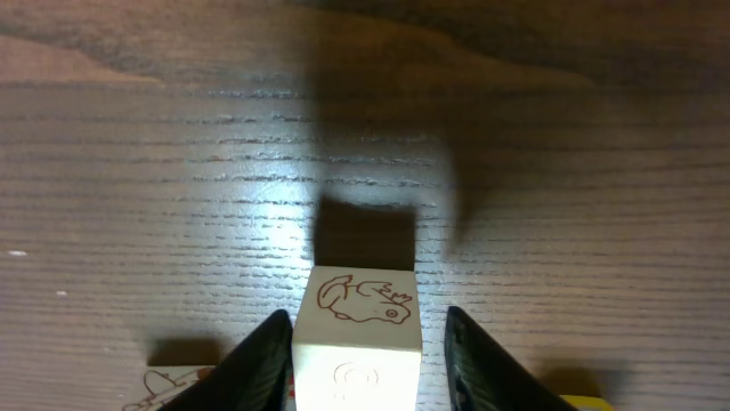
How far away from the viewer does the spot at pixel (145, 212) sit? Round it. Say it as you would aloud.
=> eleven centimetres
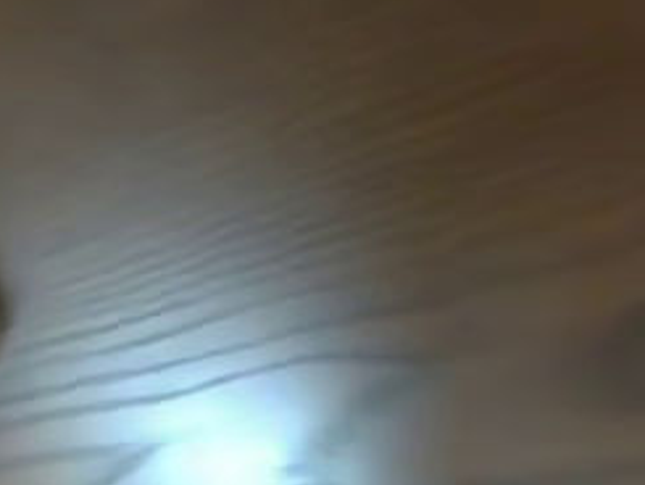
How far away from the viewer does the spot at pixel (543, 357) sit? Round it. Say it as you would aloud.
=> twenty-seven centimetres
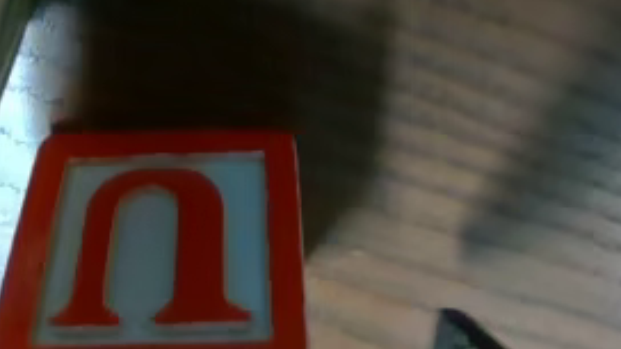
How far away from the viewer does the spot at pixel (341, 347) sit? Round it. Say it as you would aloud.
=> thirteen centimetres
